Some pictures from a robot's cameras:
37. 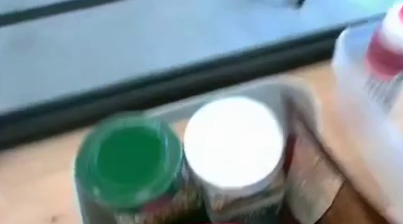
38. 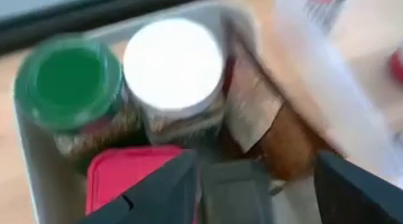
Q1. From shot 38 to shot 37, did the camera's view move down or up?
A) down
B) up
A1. B)

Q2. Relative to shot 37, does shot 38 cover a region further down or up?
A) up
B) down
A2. B)

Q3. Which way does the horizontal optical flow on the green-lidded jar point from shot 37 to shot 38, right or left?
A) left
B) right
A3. A)

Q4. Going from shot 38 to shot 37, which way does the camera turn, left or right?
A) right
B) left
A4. B)

